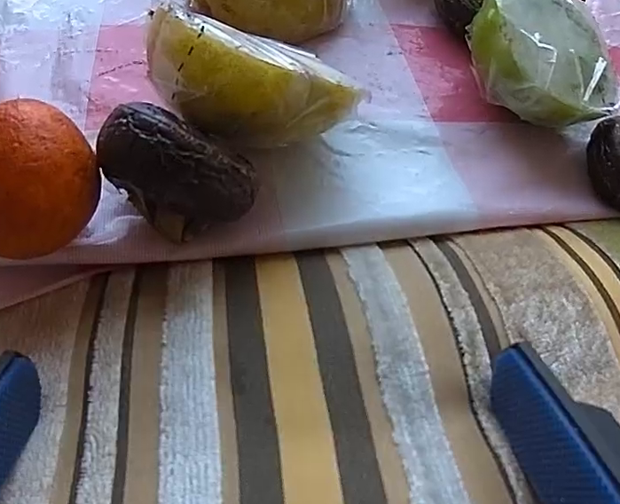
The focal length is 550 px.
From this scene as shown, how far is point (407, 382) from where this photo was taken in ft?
0.369

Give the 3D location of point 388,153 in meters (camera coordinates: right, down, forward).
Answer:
(0.025, -0.031, 0.168)

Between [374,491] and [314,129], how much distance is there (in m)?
0.091

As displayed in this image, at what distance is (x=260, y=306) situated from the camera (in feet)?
0.416

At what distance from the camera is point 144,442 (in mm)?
101

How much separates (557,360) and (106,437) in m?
0.101

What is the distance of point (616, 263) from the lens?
14.2 cm

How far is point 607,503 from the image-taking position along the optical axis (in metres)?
0.069

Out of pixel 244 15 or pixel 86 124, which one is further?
pixel 244 15

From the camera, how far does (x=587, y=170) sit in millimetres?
178

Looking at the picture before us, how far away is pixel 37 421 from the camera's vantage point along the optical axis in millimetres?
104

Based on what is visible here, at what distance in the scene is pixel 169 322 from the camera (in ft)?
0.402

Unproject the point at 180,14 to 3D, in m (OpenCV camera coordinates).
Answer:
(-0.031, -0.058, 0.122)

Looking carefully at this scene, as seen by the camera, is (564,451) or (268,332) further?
(268,332)

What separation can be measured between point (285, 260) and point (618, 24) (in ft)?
0.794

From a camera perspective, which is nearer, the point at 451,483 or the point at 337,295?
the point at 451,483

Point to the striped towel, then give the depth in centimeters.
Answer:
(269, 463), 9.8 centimeters

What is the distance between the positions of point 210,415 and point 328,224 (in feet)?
0.212
